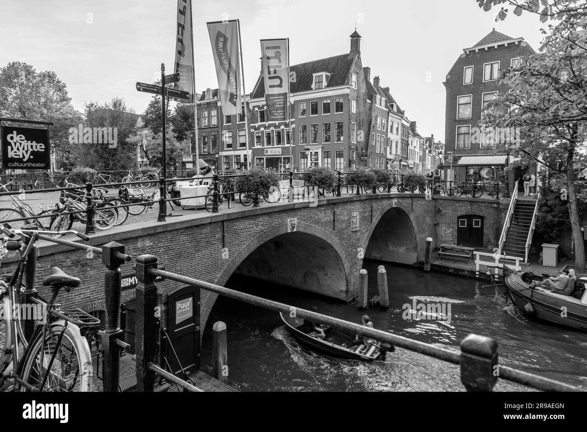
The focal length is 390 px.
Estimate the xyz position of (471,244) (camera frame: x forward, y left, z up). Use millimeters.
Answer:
(27594, -12713, -2046)

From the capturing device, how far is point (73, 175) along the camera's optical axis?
17.0m

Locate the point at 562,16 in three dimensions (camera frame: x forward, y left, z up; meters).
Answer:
(6.03, -4.20, 3.11)

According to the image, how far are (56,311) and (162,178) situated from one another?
6.89 m

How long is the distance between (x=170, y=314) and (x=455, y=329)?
1226 cm

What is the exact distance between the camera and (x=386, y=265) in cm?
2689

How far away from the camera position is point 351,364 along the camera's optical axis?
12.5m

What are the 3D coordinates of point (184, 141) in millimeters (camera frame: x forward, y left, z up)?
(37656, 10620, 7234)

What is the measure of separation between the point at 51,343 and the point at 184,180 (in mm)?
6828

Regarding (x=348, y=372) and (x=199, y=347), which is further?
(x=348, y=372)

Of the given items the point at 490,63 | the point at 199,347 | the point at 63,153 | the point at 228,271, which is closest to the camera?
the point at 199,347

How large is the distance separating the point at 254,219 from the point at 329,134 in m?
28.7

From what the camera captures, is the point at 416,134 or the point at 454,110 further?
the point at 416,134

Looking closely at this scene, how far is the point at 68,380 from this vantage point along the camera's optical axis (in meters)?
3.19

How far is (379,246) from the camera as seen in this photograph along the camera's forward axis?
91.7ft

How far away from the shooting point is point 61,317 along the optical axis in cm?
305

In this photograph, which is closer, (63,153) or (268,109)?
(268,109)

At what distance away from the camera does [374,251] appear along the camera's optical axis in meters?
28.2

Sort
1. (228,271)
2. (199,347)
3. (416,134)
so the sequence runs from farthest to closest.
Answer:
(416,134), (228,271), (199,347)

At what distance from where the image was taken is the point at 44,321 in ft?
10.3

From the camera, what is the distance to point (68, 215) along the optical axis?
8758 mm

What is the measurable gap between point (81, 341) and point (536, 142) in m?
18.2
